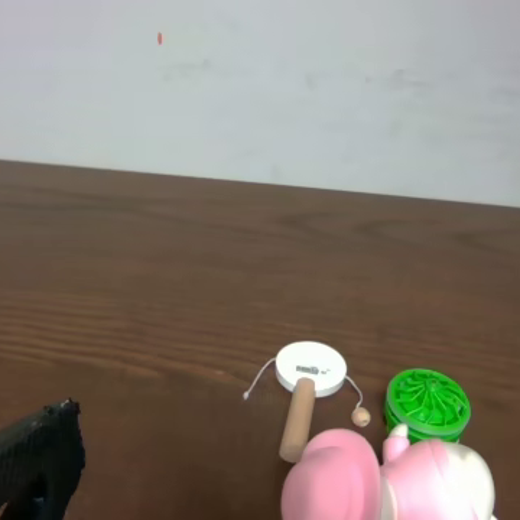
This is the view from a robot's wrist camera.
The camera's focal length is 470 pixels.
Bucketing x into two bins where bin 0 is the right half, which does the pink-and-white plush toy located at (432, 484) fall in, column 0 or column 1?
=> column 0
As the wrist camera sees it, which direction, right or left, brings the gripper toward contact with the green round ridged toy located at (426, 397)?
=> right
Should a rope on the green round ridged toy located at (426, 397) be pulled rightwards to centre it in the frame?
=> no
